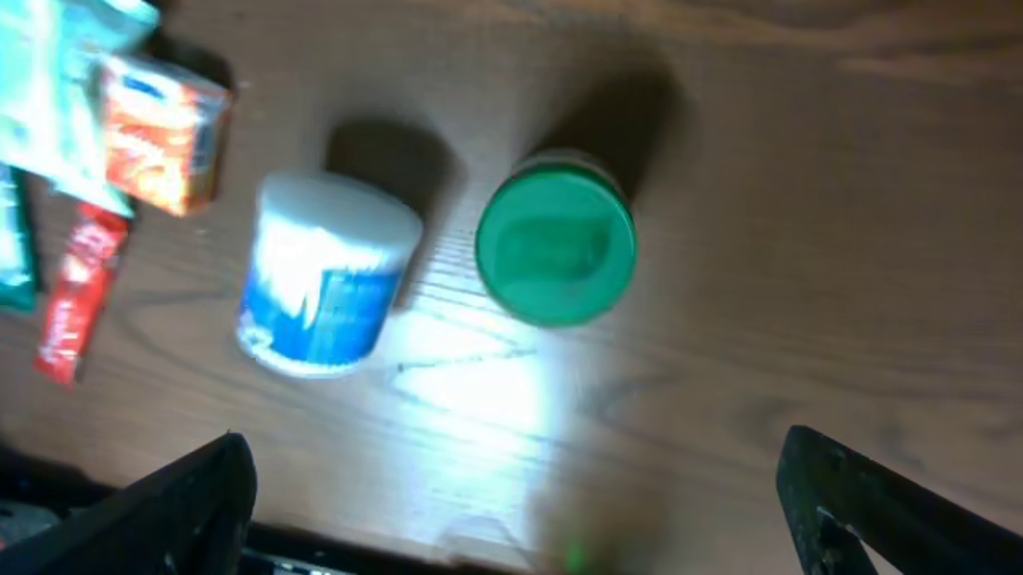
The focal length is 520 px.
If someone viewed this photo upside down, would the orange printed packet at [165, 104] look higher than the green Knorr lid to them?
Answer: no
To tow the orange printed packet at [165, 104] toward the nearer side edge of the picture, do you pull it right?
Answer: no
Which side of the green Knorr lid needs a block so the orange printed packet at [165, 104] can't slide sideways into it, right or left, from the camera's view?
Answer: left
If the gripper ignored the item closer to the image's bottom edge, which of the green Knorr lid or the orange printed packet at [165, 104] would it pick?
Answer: the orange printed packet
